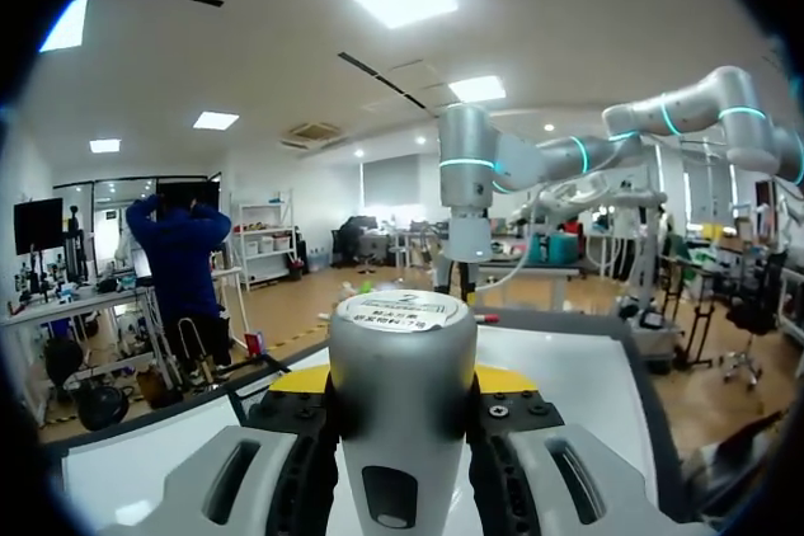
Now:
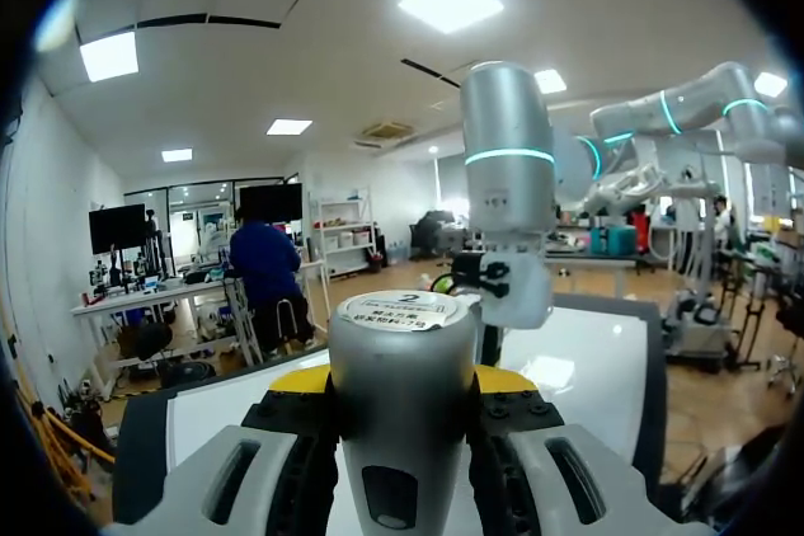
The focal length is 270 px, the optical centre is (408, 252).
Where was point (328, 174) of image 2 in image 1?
[250, 175]
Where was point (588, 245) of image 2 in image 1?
[526, 254]
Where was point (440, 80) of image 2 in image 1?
[375, 79]
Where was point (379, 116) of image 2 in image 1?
[307, 115]
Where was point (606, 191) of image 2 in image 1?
[546, 198]
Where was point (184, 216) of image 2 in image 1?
[108, 215]
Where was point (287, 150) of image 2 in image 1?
[213, 146]
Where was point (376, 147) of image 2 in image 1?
[302, 148]
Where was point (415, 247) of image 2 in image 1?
[337, 253]
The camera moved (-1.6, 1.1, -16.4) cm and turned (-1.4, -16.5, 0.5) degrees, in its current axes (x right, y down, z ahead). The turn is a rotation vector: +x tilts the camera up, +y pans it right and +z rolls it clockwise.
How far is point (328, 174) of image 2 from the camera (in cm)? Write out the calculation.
Match in image 1: (250, 175)
Lens distortion: too large to triangulate
Depth by eye ~ 504.2 cm
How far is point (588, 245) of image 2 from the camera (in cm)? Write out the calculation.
Match in image 1: (526, 254)
Lens distortion: too large to triangulate
Depth by eye ~ 144.3 cm
